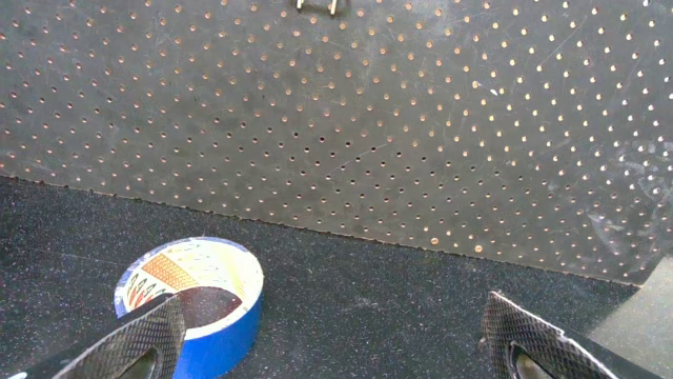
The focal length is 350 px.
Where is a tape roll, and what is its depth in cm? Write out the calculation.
Position in the image: (204, 267)
Edges: (152, 249), (246, 352)
Size in the image = √((246 - 152)² + (352 - 249)²) = 139 px
Real size ≈ 9.4 cm
Depth = focal length × real size / size in the image = 350 × 9.4 / 139 = 23.7 cm
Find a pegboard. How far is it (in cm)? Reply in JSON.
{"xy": [437, 125], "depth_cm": 32.8}
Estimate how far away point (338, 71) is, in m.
0.31
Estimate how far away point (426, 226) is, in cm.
37.4
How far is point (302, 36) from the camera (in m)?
0.30
